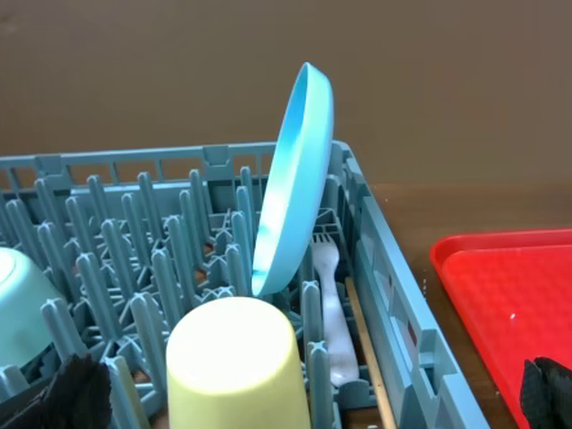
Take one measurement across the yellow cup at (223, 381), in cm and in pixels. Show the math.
True span ≈ 5.9 cm
Edge pixels: (167, 384), (303, 379)
Span in the image = √((303 - 167)² + (384 - 379)²) = 136 px
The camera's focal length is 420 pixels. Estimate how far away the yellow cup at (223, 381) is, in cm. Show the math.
Depth = focal length × true span / span in the image = 420 × 5.9 / 136 = 18.2 cm
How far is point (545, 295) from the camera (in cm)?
38.3
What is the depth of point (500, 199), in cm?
56.0
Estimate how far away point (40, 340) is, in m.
0.276
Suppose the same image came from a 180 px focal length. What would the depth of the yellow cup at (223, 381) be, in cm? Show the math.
Depth = focal length × true span / span in the image = 180 × 5.9 / 136 = 7.8 cm
